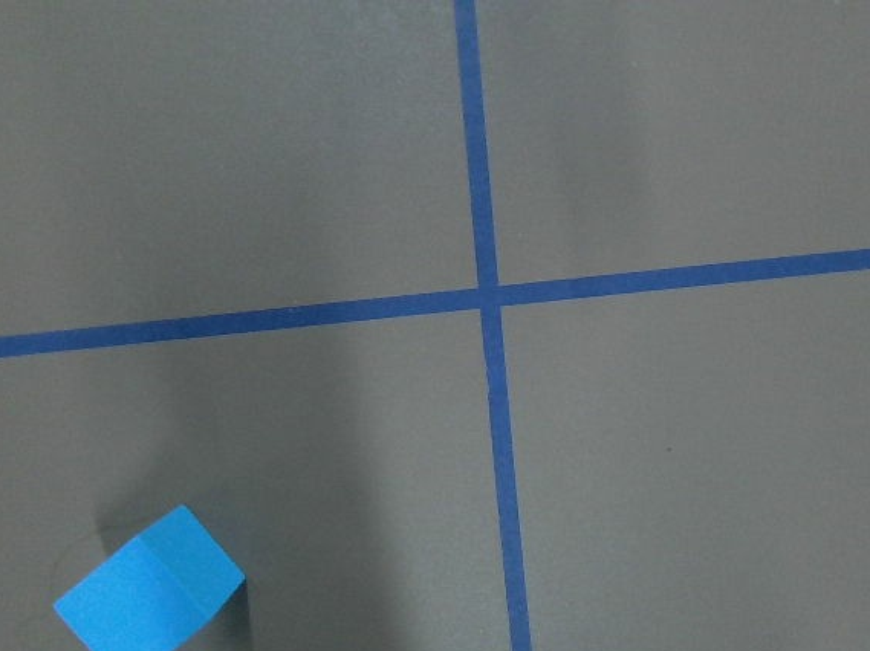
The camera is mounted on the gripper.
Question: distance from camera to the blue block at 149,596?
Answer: Looks like 29.6 centimeters.

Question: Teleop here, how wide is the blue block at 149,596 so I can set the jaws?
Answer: Just about 4.8 centimeters.

